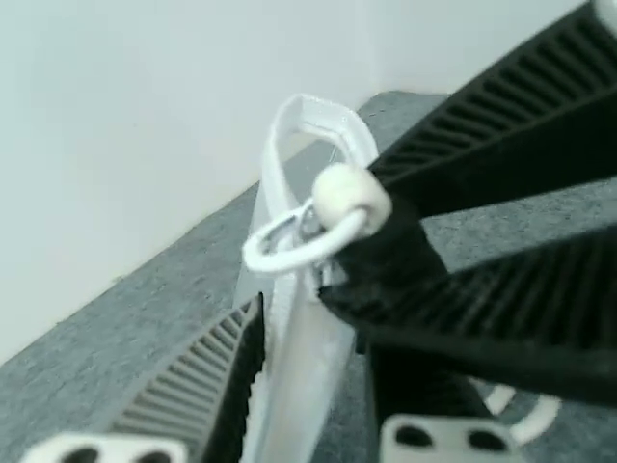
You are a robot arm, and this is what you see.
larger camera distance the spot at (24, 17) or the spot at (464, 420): spot at (24, 17)
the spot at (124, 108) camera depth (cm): 43.3
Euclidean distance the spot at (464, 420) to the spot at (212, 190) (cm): 48.5
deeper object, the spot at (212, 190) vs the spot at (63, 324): spot at (212, 190)
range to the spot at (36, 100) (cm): 38.0
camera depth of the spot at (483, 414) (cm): 7.8
